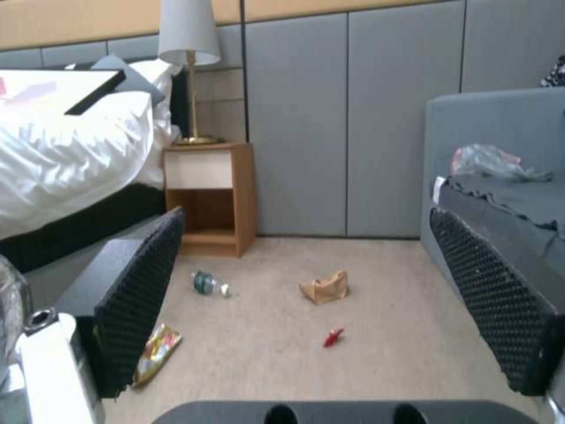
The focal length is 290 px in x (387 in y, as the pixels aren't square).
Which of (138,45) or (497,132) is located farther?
(138,45)

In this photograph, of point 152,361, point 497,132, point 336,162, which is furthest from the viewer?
point 336,162

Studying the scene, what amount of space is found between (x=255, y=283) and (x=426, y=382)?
0.725 meters

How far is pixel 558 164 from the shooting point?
1226 millimetres

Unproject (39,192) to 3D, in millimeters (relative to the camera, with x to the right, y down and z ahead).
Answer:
(-698, -42, 814)

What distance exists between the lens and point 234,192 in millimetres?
1445

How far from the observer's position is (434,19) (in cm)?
140.1

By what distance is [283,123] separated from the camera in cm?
166.3

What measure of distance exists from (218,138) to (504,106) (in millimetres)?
1473

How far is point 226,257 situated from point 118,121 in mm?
703

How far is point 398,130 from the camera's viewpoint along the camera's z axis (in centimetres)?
155.3

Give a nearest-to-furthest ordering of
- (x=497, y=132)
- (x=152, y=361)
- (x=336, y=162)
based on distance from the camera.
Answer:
(x=152, y=361) → (x=497, y=132) → (x=336, y=162)

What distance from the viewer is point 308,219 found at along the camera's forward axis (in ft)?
5.800

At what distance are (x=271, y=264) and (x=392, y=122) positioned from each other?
2.863ft

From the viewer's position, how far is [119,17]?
1.704m

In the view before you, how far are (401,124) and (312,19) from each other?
2.091ft

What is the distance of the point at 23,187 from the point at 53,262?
0.216 meters

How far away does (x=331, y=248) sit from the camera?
1583 millimetres

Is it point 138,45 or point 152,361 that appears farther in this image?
point 138,45

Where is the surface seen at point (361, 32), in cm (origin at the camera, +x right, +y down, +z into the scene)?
(41.0, -70.2, 148.0)

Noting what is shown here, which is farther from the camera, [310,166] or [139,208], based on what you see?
[310,166]

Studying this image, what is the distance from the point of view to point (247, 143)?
1605 millimetres

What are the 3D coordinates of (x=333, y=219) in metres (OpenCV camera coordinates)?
(0.309, 0.037, 1.739)
